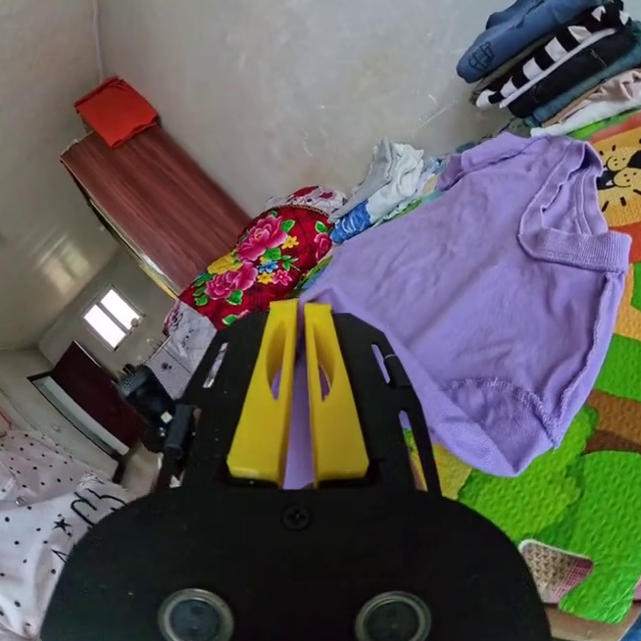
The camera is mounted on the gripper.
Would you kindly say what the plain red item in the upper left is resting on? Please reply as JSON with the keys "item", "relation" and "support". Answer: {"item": "plain red item", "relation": "on", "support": "brown wood-grain cabinet"}
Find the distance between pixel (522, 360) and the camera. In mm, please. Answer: 202 mm
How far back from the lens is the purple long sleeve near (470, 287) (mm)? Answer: 314 mm
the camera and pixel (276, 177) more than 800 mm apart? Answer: Yep
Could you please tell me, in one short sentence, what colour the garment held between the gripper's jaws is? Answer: The garment is light purple.
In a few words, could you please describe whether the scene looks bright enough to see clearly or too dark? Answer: Bright enough to see clearly
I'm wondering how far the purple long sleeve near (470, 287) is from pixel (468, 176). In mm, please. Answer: 325 mm
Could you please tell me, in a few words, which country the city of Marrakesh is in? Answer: Morocco
